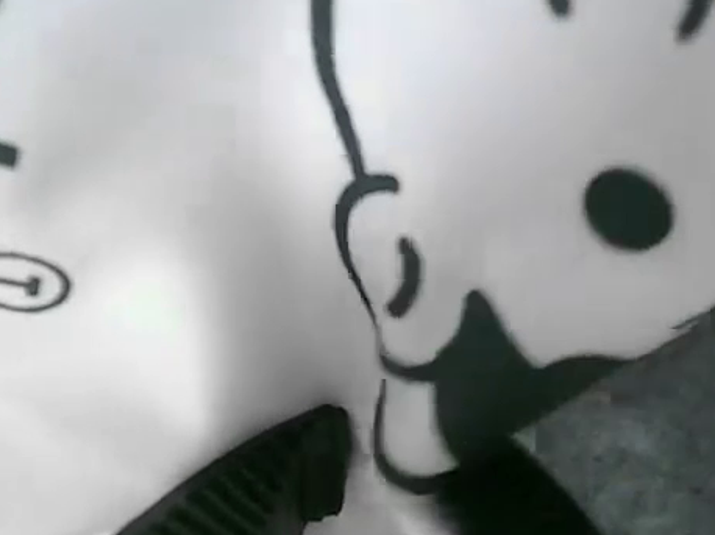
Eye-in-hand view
The actual distance between pixel (656, 432) and pixel (203, 531) is close to 0.072 metres.
Taking depth into account, pixel (700, 400) and pixel (231, 523) are 0.073 metres apart.
A string stretched from pixel (615, 445) to pixel (634, 485) would measure 0.010 metres.
The z-distance from the camera to pixel (231, 523) is 0.094 metres.
